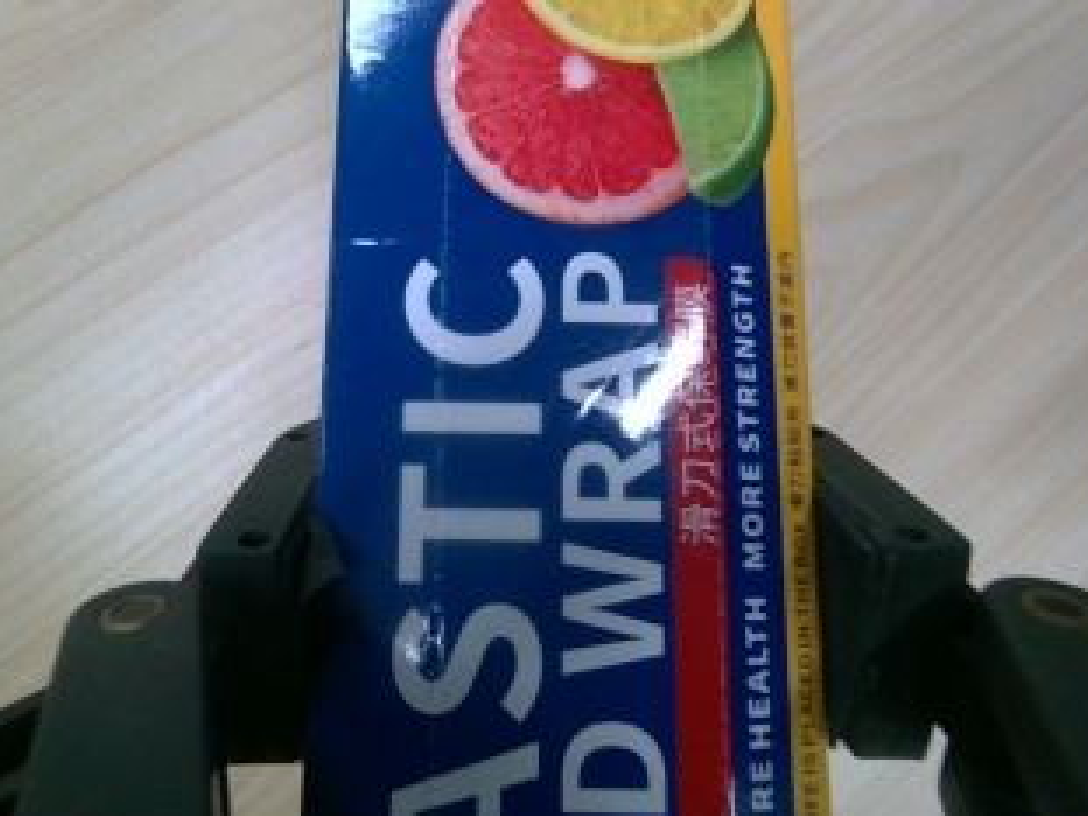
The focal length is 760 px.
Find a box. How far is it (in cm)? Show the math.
Location: (571, 684)
Opposite edges: (323, 420), (806, 420)
Span in pixels = 806 - 323 = 483 px
Actual span ≈ 5.3 cm
Depth = focal length · actual span / span in pixels = 760 · 5.3 / 483 = 8.3 cm
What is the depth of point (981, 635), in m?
0.067
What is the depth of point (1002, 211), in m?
0.232
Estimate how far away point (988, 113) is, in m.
0.231
